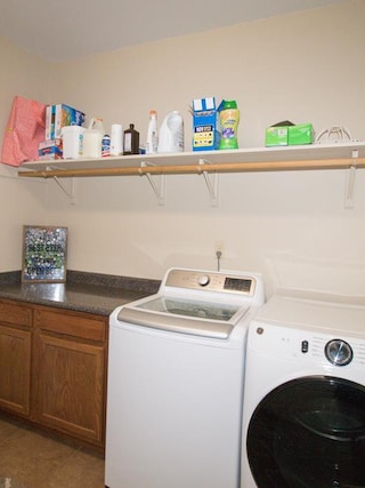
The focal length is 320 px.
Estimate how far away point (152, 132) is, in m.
1.872
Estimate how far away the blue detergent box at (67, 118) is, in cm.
219.5
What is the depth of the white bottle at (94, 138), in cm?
201.6
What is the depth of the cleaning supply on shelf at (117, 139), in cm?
193.4
